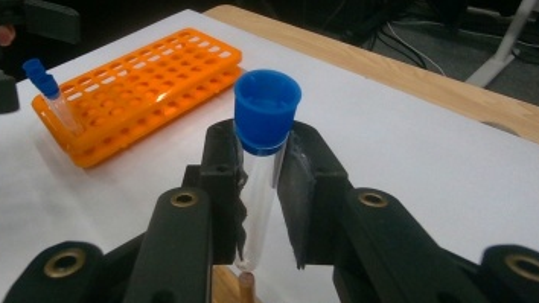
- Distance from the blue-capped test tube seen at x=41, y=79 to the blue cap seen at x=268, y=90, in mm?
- Approximately 280 mm
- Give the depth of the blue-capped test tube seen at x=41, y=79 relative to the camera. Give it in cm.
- Approximately 29.4 cm
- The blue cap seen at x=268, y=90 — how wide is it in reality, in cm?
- Approximately 1.3 cm
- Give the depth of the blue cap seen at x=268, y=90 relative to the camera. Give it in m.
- Approximately 0.078 m
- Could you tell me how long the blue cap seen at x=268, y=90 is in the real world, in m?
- Approximately 0.020 m
